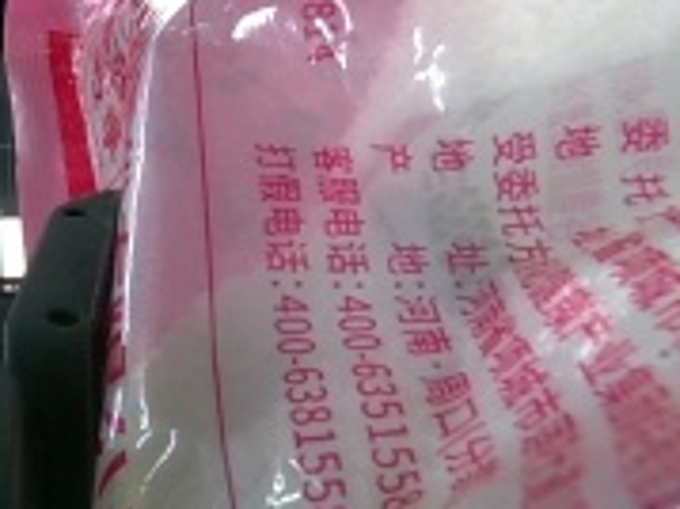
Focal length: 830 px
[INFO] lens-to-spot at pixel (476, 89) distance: 10.4 cm
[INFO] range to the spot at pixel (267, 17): 11.4 cm
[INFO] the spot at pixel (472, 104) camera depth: 10.3 cm
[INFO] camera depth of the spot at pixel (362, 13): 11.3 cm
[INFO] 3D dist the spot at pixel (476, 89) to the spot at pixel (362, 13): 2.0 cm
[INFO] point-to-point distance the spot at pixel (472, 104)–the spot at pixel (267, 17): 3.1 cm
